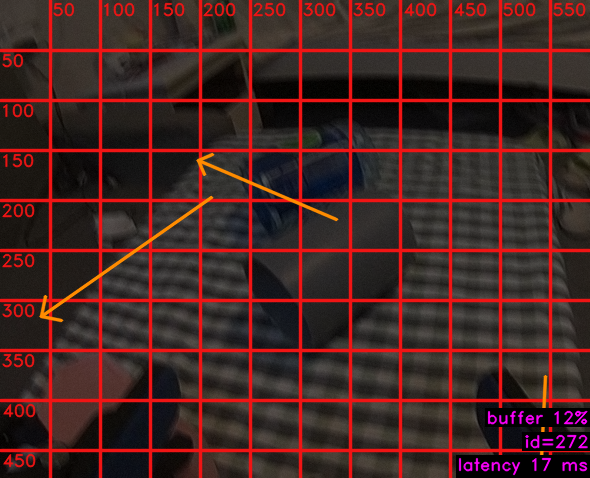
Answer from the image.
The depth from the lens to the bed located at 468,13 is 112.2 cm.
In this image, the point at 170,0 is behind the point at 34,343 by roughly 78.3 cm.
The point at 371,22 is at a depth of 127.6 cm.
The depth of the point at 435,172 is 41.3 cm.
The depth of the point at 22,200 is 89.5 cm.
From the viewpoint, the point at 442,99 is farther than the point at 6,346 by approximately 103.7 cm.
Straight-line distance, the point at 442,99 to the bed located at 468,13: 55.5 cm.
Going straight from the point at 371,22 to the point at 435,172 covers 109.2 cm.
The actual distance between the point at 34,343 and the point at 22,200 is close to 44.8 cm.
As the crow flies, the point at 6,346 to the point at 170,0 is 135.2 cm.
